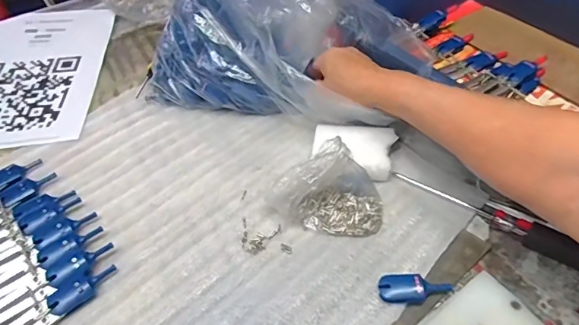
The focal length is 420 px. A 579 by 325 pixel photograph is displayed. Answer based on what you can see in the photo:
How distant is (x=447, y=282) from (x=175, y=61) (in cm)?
37.1

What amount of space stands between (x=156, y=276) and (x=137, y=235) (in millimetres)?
49

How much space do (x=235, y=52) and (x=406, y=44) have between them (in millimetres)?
183

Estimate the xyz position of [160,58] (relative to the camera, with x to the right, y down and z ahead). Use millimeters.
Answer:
(-158, -127, 518)

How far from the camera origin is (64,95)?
55.2 cm

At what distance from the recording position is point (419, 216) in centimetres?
39.6

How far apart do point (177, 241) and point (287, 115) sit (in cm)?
19.3

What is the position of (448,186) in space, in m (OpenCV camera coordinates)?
(0.159, 0.024, 0.420)

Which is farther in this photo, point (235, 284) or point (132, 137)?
point (132, 137)

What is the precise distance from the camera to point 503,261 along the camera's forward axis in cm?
36.8

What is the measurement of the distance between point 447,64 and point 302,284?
35.2 centimetres

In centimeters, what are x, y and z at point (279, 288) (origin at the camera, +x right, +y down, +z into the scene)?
(-0.9, 10.7, 35.9)

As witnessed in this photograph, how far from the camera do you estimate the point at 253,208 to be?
0.415 m

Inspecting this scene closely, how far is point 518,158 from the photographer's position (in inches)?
11.54

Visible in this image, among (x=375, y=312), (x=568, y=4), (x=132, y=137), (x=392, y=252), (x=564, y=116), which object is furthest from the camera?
(x=568, y=4)

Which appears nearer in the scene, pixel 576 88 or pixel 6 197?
pixel 6 197

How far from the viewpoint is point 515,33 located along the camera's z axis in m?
0.589

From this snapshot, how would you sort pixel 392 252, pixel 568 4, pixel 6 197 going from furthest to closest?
pixel 568 4 → pixel 6 197 → pixel 392 252

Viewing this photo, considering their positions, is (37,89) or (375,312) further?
(37,89)

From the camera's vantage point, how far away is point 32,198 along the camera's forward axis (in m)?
0.424

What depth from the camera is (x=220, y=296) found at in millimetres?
357

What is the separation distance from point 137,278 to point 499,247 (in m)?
0.322

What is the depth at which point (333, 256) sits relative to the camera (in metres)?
0.376
